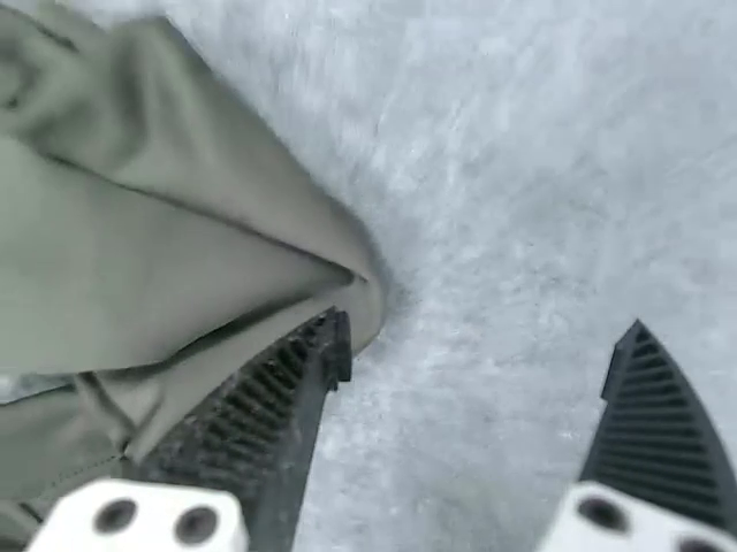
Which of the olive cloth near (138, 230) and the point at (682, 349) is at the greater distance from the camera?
the point at (682, 349)
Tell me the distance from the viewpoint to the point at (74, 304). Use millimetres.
162 mm
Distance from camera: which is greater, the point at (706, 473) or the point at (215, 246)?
the point at (215, 246)
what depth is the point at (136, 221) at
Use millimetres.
165 mm
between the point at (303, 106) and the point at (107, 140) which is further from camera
the point at (303, 106)
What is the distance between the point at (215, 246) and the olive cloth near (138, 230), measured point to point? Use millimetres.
24 mm
